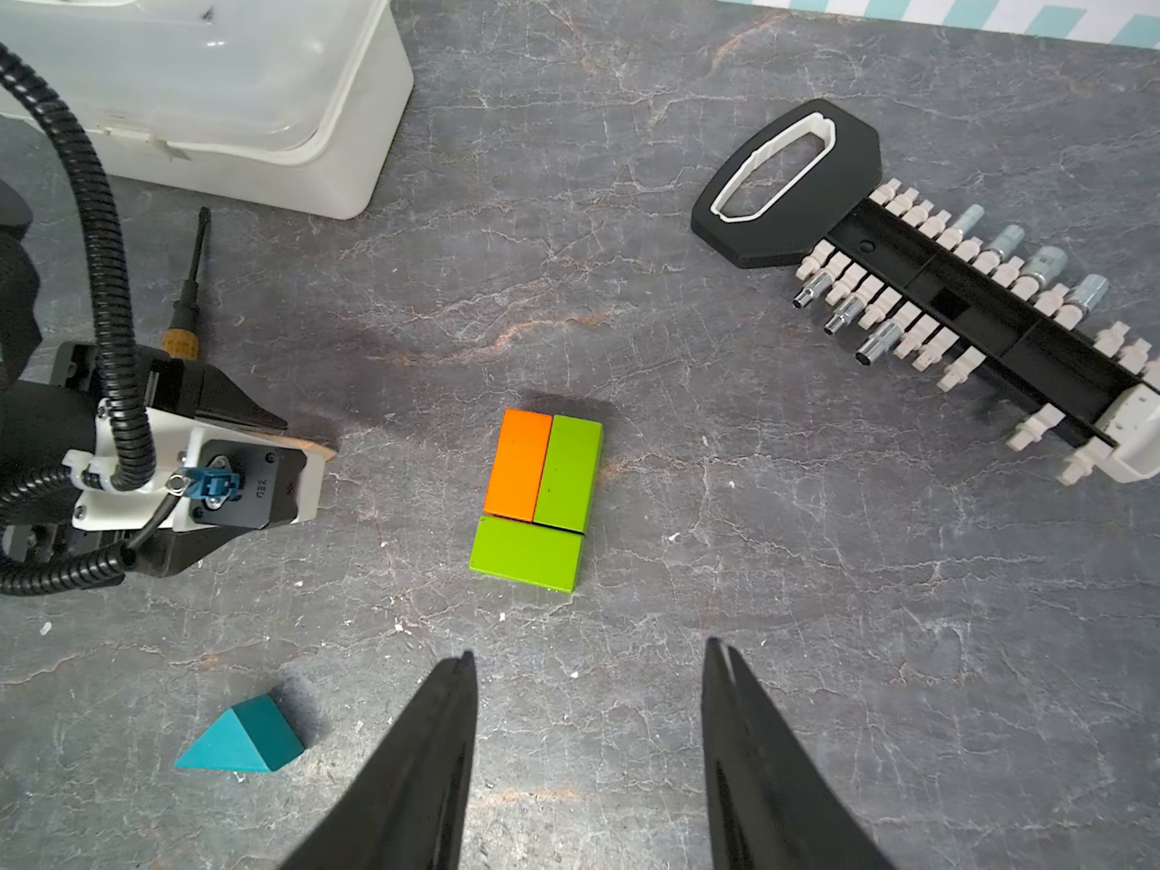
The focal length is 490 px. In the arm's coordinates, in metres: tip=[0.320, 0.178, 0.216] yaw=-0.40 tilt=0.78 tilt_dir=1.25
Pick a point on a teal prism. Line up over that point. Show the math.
Teal prism: at (242, 738)
Spot straight below the gripper: (612, 630)
Error right in the image: about -0.200 m
Error up in the image: about -0.051 m
Image right, in the arm's axes = (cos(yaw), sin(yaw)) = (cos(-0.40), sin(-0.40)) = (0.921, -0.389)
Image up, in the arm's axes = (-sin(yaw), cos(yaw)) = (0.389, 0.921)
Move = error right * image right + error up * image up = -0.200 * (0.921, -0.389) + (-0.051) * (0.389, 0.921) = (-0.204, 0.031) m
Goal = tip + move = (0.320, 0.178) + (-0.204, 0.031) = (0.116, 0.209) m
Length of the move = sqrt((-0.204)^2 + 0.031^2) = 0.206 m
Lined up before the move (within 0.02 m)? 0.206 >= 0.02, so no
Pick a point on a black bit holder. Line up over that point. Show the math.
Black bit holder: at (944, 301)
Spot straight below the gripper: (612, 630)
Error right in the image: about 0.208 m
Error up in the image: about 0.180 m
Image right, in the arm's axes = (cos(yaw), sin(yaw)) = (cos(-0.40), sin(-0.40)) = (0.921, -0.389)
Image up, in the arm's axes = (-sin(yaw), cos(yaw)) = (0.389, 0.921)
Move = error right * image right + error up * image up = 0.208 * (0.921, -0.389) + 0.180 * (0.389, 0.921) = (0.262, 0.085) m
Goal = tip + move = (0.320, 0.178) + (0.262, 0.085) = (0.582, 0.263) m
Length of the move = sqrt(0.262^2 + 0.085^2) = 0.275 m
Lined up before the move (within 0.02 m)? 0.275 >= 0.02, so no
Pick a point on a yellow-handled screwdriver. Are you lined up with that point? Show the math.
Yellow-handled screwdriver: at (188, 301)
Spot straight below the gripper: (612, 630)
Error right in the image: about -0.308 m
Error up in the image: about 0.209 m
Image right, in the arm's axes = (cos(yaw), sin(yaw)) = (cos(-0.40), sin(-0.40)) = (0.921, -0.389)
Image up, in the arm's axes = (-sin(yaw), cos(yaw)) = (0.389, 0.921)
Move = error right * image right + error up * image up = -0.308 * (0.921, -0.389) + 0.209 * (0.389, 0.921) = (-0.202, 0.312) m
Goal = tip + move = (0.320, 0.178) + (-0.202, 0.312) = (0.118, 0.490) m
Length of the move = sqrt((-0.202)^2 + 0.312^2) = 0.372 m
Lined up (within 0.02 m)? 0.372 >= 0.02, so no
